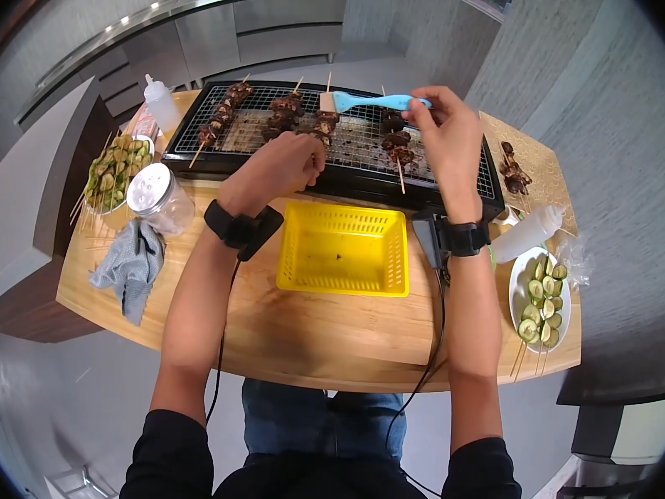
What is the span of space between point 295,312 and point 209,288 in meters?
0.127

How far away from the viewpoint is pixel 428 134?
9.32 inches

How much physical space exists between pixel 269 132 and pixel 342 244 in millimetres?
202

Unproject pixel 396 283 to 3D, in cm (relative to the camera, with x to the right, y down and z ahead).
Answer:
(8.3, 4.5, 32.7)

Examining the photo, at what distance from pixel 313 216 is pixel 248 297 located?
0.141 meters

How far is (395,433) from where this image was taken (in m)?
0.421

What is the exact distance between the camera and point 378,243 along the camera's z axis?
14.70 inches

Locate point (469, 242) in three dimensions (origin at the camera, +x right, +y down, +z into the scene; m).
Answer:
(0.141, -0.007, 0.237)

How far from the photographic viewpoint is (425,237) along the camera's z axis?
0.932 feet

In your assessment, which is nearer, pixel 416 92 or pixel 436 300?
pixel 416 92

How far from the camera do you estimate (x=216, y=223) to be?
227mm

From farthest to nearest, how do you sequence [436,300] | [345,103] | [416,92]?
[436,300] → [345,103] → [416,92]

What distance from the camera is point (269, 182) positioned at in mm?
239

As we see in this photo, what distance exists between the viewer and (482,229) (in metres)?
0.225

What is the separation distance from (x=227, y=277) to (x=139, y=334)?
0.224 metres

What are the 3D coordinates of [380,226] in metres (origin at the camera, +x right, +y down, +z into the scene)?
(0.068, -0.032, 0.362)

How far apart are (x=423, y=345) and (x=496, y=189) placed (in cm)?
29.4

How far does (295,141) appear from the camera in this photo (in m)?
0.265

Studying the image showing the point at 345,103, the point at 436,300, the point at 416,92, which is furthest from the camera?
the point at 436,300

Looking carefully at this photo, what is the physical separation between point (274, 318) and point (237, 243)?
5.04 inches

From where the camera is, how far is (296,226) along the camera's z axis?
1.186 feet

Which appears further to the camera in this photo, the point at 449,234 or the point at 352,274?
the point at 352,274
